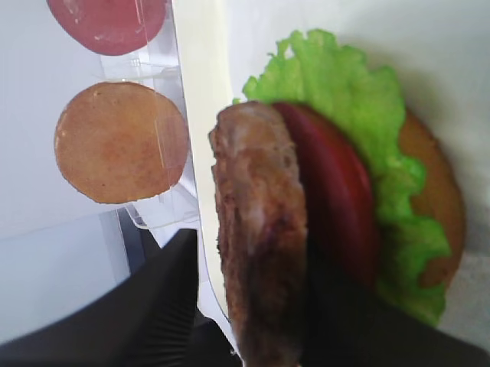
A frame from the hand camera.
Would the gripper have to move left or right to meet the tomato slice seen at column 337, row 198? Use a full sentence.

Measured against the claw, the tomato slice seen at column 337, row 198 lies right.

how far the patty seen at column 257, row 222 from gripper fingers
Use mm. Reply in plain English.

Straight-line range from the fingertips to the patty seen at column 257, row 222: 34 mm.

